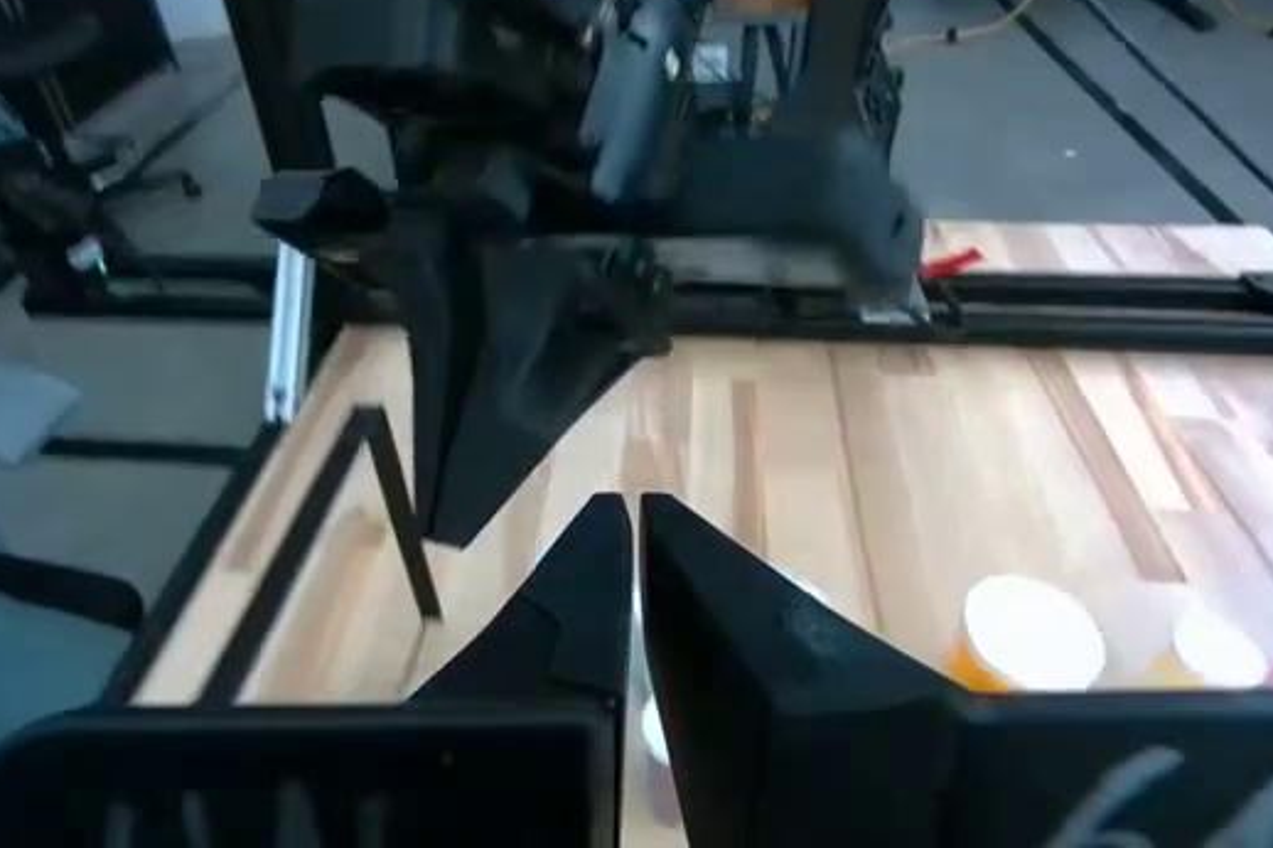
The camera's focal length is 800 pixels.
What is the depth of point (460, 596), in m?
0.438
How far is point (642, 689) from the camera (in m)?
0.342
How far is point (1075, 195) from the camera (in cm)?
233.5
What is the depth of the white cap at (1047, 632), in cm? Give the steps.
Real size ≈ 4.5 cm
Endpoints: (967, 632), (1099, 632)
Size in the image = 1099 - 967 = 132 px
Depth = focal length * real size / size in the image = 800 * 4.5 / 132 = 27.3 cm
